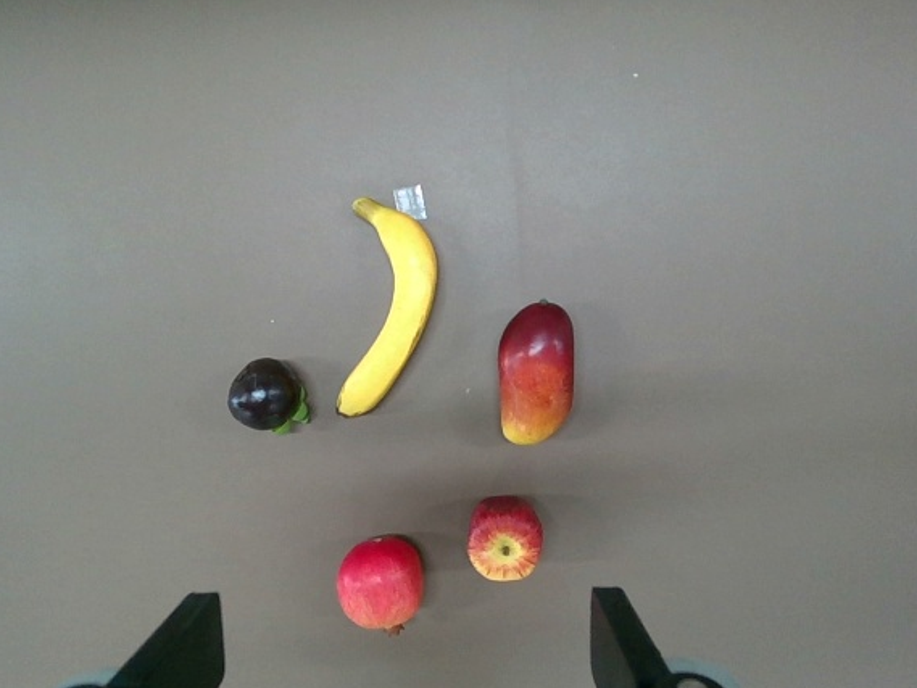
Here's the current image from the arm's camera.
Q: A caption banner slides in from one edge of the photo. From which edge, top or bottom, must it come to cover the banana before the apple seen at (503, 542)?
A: top
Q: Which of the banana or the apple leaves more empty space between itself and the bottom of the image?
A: the banana
